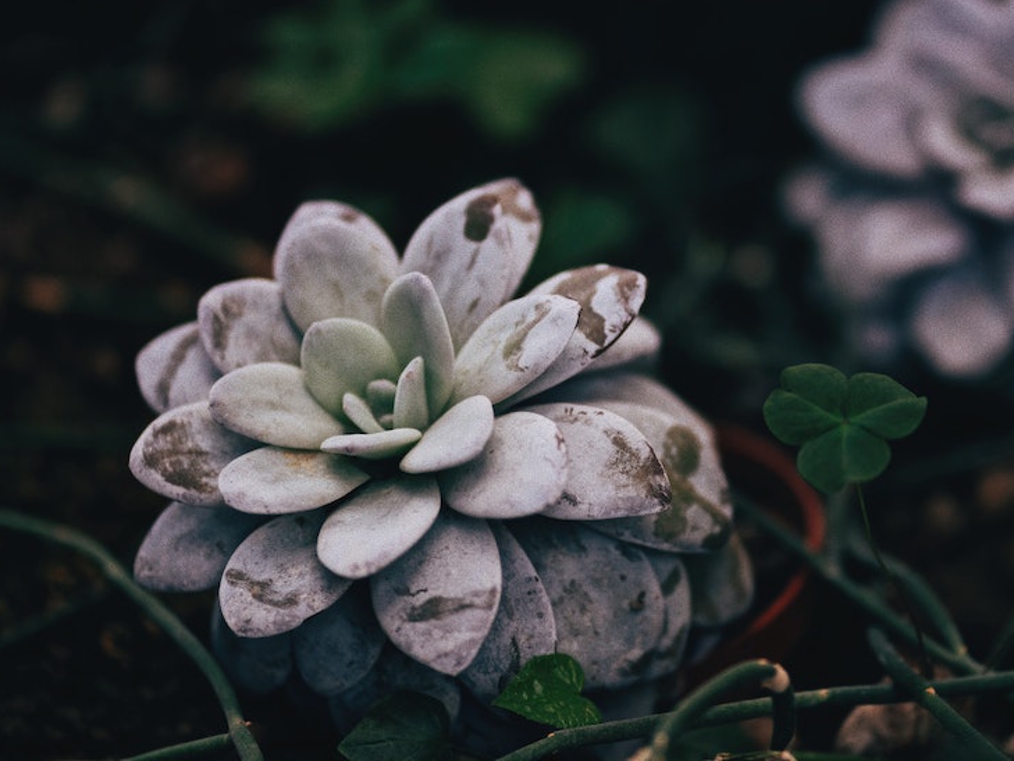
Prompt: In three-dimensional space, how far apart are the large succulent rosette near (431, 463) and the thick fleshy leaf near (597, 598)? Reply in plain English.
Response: I get 36 mm.

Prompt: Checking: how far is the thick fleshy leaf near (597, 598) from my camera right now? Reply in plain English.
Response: About 257 mm.

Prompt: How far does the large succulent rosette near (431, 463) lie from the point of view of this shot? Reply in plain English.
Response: It's 242 mm away.

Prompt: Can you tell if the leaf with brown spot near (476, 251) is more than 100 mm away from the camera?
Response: yes

